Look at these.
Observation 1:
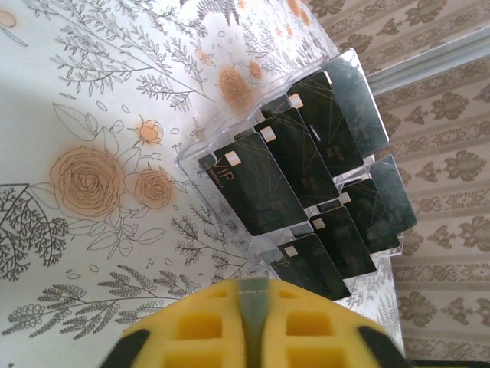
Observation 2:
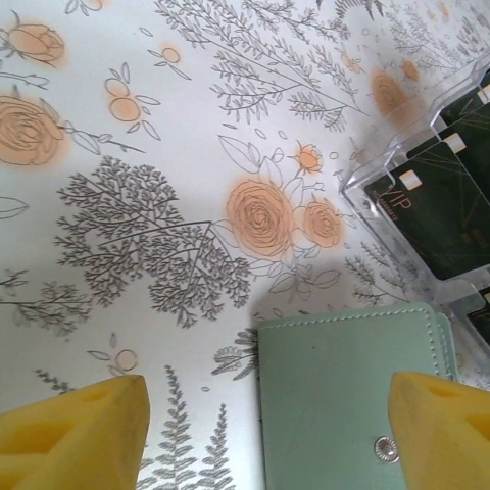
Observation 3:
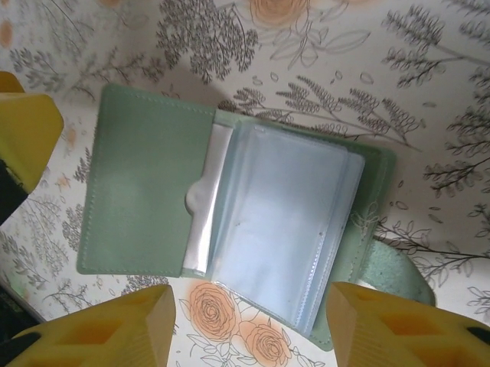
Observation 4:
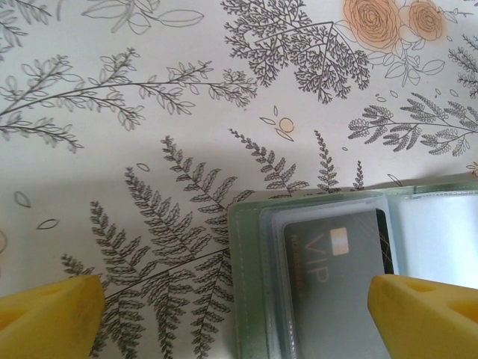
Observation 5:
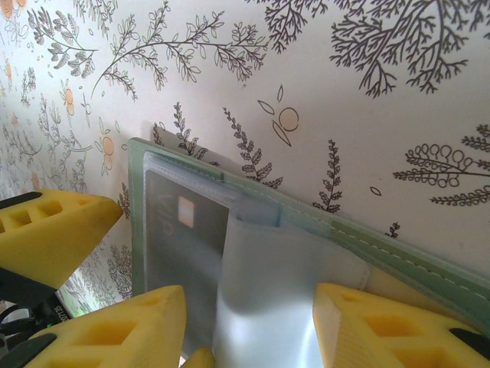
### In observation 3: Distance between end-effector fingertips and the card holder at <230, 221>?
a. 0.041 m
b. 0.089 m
b.

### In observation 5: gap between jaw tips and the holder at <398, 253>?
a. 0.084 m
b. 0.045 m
b.

